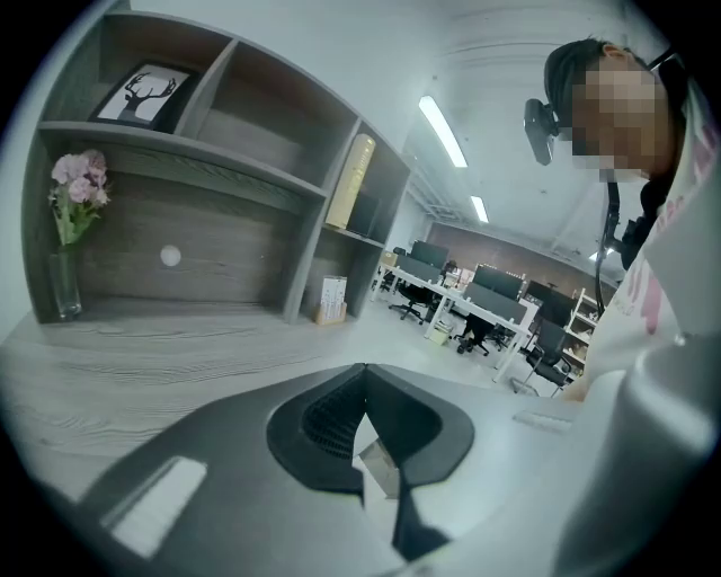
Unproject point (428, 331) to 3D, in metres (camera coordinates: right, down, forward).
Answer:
(0.973, 0.733, 2.385)

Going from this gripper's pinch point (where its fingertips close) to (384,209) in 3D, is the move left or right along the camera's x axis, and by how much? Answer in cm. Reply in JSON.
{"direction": "right", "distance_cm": 6.6}

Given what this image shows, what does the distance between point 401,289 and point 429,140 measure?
8.144 ft

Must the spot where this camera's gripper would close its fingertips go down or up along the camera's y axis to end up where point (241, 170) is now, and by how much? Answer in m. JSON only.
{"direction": "up", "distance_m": 0.285}

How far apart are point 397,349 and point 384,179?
1767 mm

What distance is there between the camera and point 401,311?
125.74 inches

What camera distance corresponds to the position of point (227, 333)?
0.301m

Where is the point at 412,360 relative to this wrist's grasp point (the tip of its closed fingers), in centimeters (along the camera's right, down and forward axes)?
(53.9, 80.2, 163.1)

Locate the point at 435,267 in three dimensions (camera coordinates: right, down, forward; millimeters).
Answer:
(1070, -225, 2406)

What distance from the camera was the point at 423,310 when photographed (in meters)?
3.345

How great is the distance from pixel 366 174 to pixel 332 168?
23.6 centimetres

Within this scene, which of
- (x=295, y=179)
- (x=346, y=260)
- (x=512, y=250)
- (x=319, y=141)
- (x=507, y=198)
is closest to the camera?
(x=295, y=179)

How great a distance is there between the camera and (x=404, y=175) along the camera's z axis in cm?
51.0

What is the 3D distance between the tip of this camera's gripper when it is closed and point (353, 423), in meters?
0.043

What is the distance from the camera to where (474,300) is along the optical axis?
1.988 metres

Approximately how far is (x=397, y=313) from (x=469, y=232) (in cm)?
339.6

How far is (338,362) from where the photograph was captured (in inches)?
14.26

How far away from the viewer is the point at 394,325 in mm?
2494

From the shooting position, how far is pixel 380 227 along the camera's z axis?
0.567 metres

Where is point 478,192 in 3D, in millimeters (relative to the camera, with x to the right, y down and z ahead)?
(2373, -1876, 2876)

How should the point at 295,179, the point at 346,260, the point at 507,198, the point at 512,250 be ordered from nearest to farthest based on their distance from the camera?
the point at 295,179, the point at 346,260, the point at 507,198, the point at 512,250

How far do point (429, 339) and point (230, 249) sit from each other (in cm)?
260.1

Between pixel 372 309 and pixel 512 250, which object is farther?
pixel 512 250

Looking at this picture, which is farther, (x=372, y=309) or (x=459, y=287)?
(x=372, y=309)

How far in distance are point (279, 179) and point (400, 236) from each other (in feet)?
14.914

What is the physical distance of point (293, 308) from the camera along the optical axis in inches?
16.58

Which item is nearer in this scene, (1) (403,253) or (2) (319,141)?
(2) (319,141)
